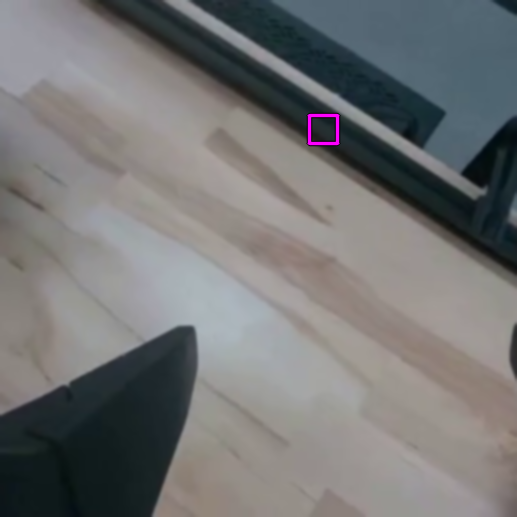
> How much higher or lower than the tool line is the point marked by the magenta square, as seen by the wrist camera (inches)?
1.1 inches up
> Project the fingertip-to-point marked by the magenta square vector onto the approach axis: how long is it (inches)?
9.4 inches
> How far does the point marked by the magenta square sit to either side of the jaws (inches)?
0.1 inches to the left
